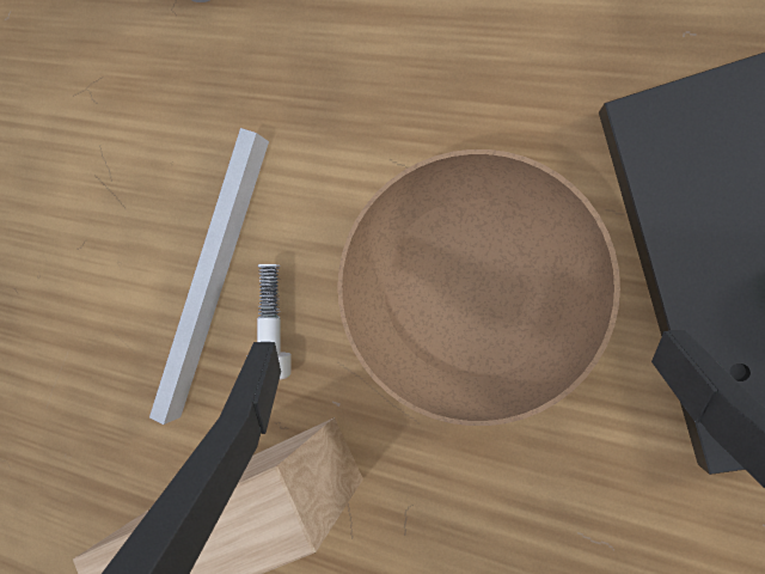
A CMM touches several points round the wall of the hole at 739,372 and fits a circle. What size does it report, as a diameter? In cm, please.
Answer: 0.6 centimetres
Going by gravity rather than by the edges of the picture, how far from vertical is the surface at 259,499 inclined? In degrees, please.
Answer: 90°
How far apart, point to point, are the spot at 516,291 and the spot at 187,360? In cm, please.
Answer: 15.1 centimetres
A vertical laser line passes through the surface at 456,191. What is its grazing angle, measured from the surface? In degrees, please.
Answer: 44°
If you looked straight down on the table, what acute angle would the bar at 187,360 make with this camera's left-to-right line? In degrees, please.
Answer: 70°
